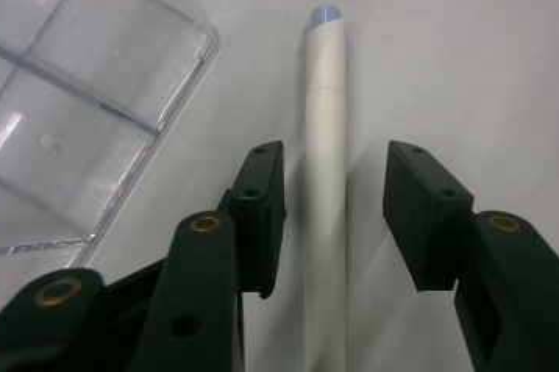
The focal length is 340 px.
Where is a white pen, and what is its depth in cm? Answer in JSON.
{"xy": [325, 153], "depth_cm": 10.5}
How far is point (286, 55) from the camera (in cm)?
12.1
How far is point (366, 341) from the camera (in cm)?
11.0
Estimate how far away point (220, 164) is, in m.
0.118
